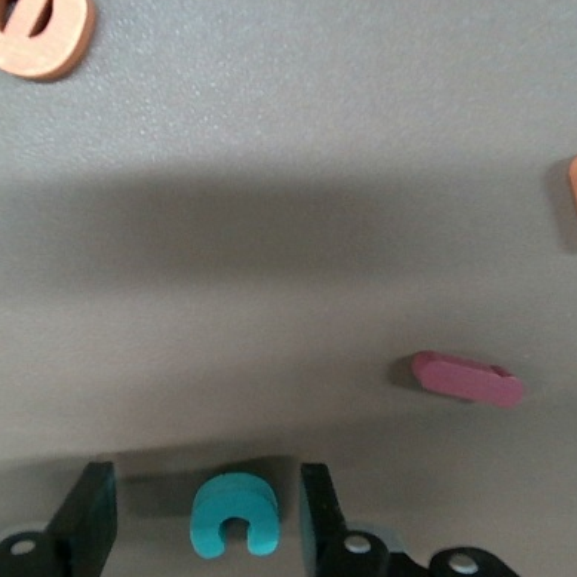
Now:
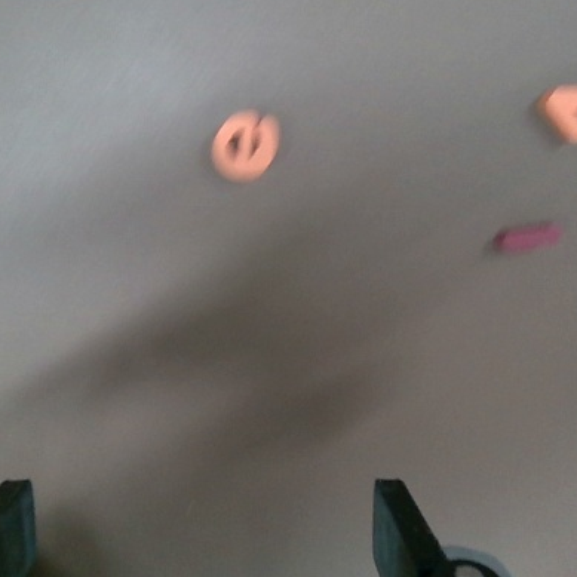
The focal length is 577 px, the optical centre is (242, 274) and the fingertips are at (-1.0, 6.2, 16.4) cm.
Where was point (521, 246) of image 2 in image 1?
[451, 386]
